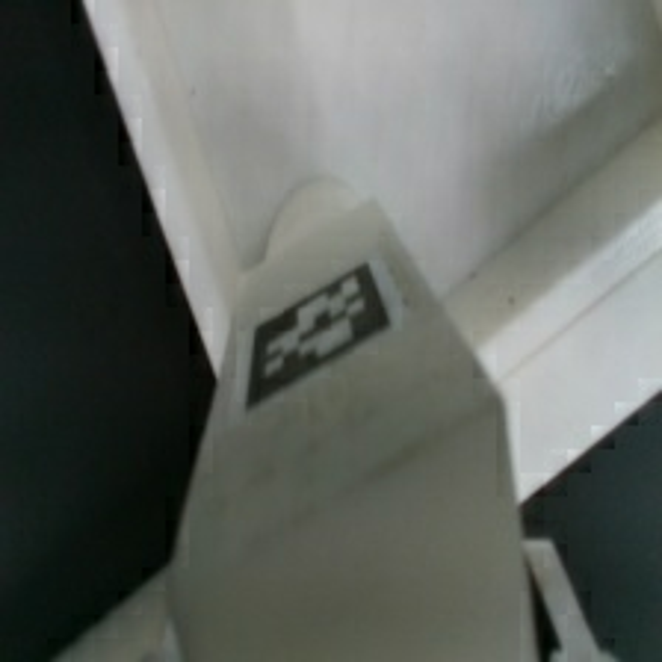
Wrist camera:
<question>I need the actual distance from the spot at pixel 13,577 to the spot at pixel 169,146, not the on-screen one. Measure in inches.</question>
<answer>About 4 inches.</answer>
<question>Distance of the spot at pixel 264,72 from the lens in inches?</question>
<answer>About 5 inches.</answer>
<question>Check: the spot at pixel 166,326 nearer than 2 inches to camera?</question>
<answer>No.</answer>
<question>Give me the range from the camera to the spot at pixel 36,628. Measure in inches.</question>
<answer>About 6 inches.</answer>
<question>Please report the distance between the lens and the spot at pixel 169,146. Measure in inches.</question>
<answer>About 4 inches.</answer>
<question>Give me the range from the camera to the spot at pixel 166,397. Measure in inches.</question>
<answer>About 5 inches.</answer>
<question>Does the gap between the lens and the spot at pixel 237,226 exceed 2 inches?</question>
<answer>Yes.</answer>
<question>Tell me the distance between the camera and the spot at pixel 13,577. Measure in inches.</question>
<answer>About 6 inches.</answer>
